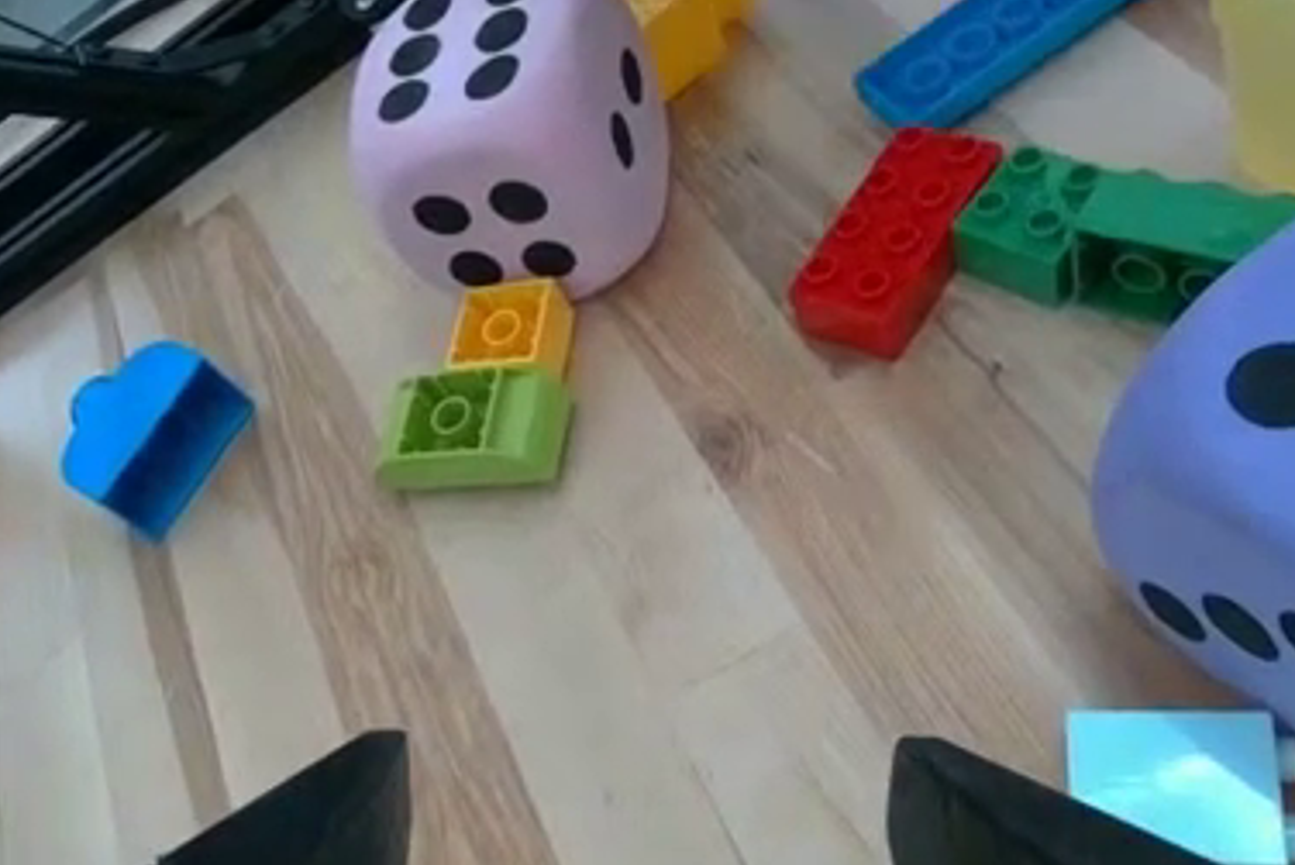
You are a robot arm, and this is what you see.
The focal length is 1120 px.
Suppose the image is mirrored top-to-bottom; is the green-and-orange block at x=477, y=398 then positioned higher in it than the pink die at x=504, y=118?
yes
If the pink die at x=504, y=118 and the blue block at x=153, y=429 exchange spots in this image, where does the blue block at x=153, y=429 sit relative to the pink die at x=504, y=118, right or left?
right
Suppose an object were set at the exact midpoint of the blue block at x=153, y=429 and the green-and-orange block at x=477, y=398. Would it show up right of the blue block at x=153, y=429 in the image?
yes
